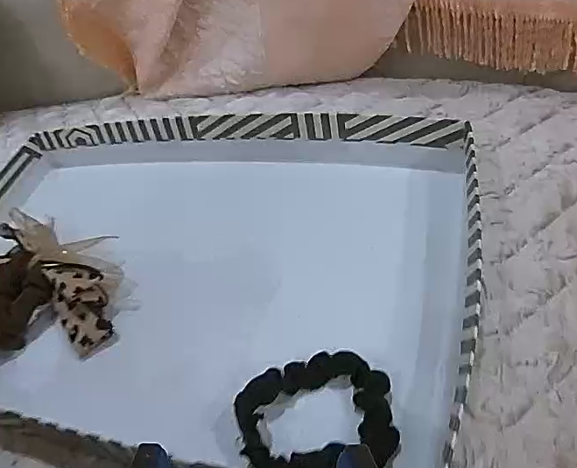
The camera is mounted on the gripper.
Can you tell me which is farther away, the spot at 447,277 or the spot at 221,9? spot at 221,9
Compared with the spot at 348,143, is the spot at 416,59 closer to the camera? nope
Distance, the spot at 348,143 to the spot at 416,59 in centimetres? 12.8
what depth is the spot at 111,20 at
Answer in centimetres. 44.7
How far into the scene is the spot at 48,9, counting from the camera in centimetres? 50.6
